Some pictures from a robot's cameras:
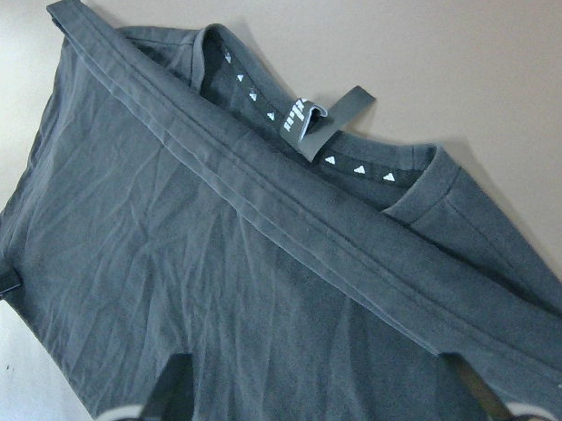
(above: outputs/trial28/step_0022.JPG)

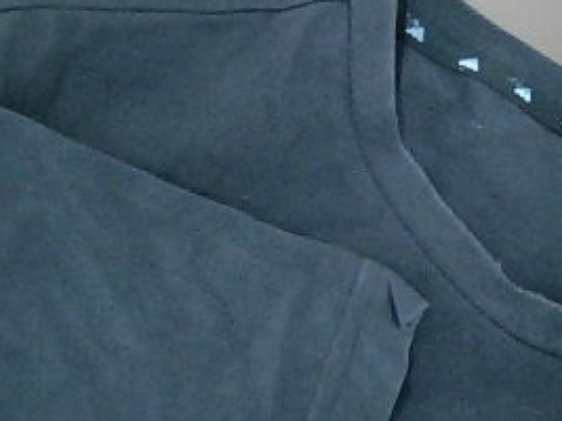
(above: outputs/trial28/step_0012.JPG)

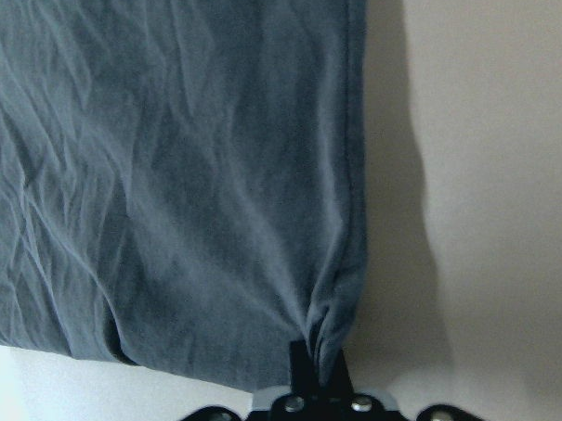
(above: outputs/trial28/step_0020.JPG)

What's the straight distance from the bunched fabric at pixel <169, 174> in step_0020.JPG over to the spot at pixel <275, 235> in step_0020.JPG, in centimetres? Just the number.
6.0
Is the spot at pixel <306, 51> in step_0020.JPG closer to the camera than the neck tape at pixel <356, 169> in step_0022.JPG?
yes
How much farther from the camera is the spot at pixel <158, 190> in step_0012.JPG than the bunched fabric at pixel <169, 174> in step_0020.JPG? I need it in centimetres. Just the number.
9.5
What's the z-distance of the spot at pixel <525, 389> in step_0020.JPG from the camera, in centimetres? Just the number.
13.4
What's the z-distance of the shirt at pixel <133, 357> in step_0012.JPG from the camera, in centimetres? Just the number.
27.1
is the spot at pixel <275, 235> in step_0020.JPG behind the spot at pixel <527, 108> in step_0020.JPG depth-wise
yes
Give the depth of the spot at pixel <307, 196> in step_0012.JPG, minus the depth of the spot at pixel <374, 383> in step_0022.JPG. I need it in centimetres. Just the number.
4.8
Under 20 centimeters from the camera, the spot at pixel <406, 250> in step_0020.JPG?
yes
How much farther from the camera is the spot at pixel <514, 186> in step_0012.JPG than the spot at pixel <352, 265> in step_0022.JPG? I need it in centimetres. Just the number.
5.7
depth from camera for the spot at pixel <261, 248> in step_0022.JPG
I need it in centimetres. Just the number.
29.6
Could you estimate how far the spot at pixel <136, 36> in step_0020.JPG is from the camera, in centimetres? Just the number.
19.4
